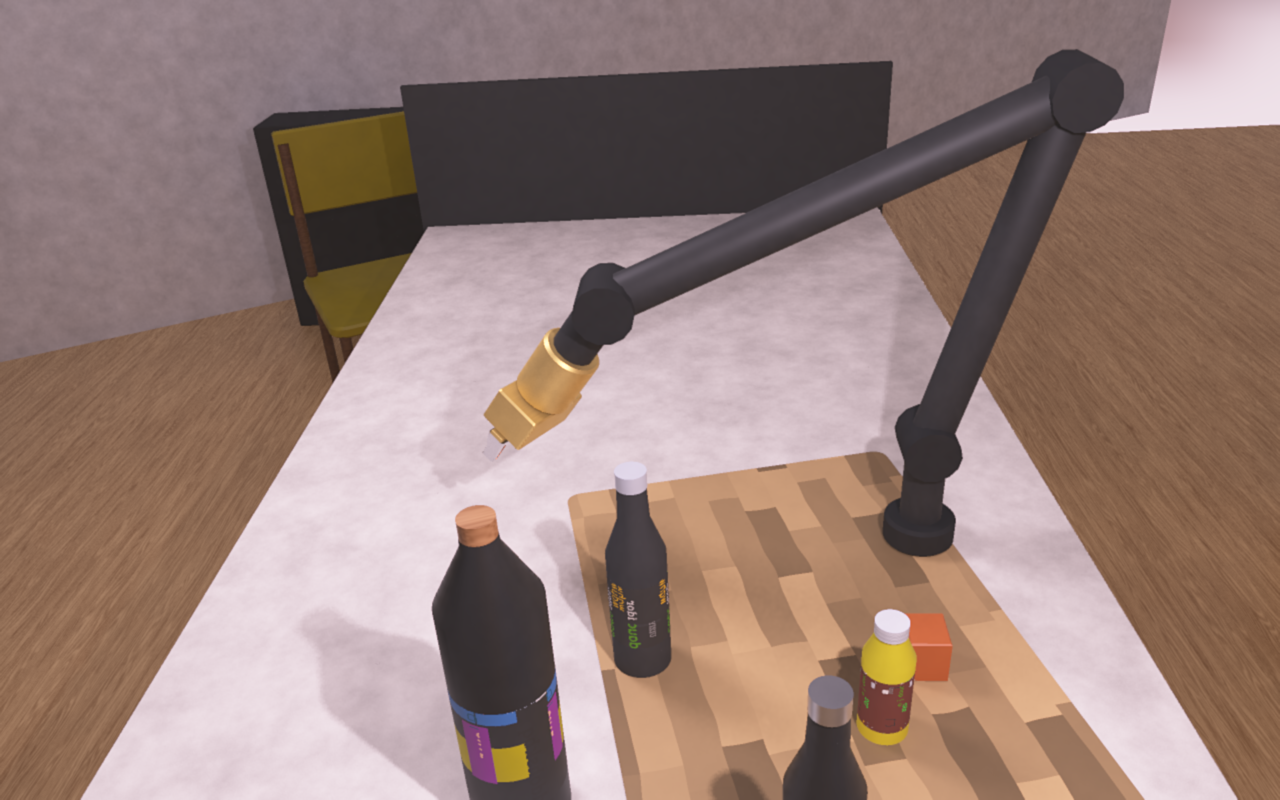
- Could you check if the bottle at pixel (637, 580) is closer to the camera than 500 mm? Yes or no?
= No.
- closer one? the spot at pixel (98, 156) / the spot at pixel (958, 560)
= spot at pixel (958, 560)
- Is the block at pixel (930, 646) less than 2000 mm out from the lens? Yes or no?
= Yes.
- closer to camera: the spot at pixel (556, 371) or the spot at pixel (590, 798)?
= spot at pixel (590, 798)
- From where this photo was taken, how far away is the spot at pixel (718, 787) (millimetres)? No need to be exact. Number only.
= 873
- Tell me the distance from the camera to the spot at pixel (76, 67). Give it in millimetres. No need to be exact. Number only.
= 3130
- how far away is the spot at pixel (574, 740) from the camera in this shot
Give it in millimetres. No need to be exact. Number only.
= 929
- Calculate the distance from the spot at pixel (958, 560) to the spot at pixel (590, 798). Give it in millimetres. No need to be exact. Number only.
= 511
